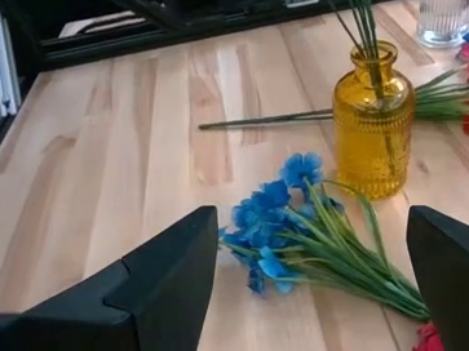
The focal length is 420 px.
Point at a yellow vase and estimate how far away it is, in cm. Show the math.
Location: (372, 114)
Edges: (335, 120), (412, 120)
Size in the image = 412 - 335 = 77 px
Actual size: about 6.0 cm
Depth = focal length * actual size / size in the image = 420 * 6.0 / 77 = 32.7 cm
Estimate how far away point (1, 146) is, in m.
0.499
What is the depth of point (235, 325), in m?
0.292
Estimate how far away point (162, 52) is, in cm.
63.1
